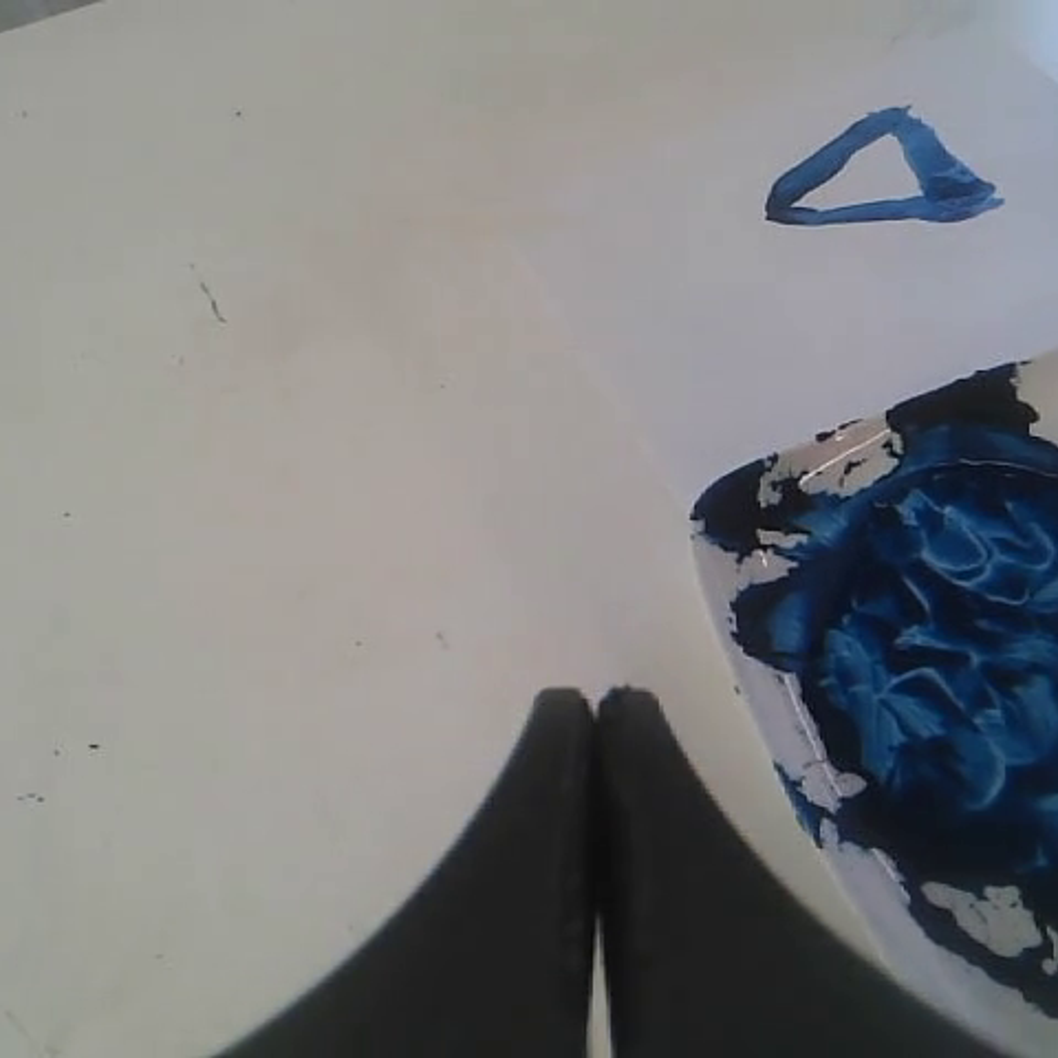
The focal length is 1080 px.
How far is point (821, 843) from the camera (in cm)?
33.8
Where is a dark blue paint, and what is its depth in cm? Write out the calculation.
Position in the image: (931, 618)
Opposite edges: (991, 373), (991, 977)
Apparent size = 977 - 373 = 604 px
Real size ~ 21.8 cm
Distance from the camera = focal length * real size / apparent size = 1080 * 21.8 / 604 = 39.0 cm
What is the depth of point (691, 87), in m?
0.57
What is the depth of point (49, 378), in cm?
46.5
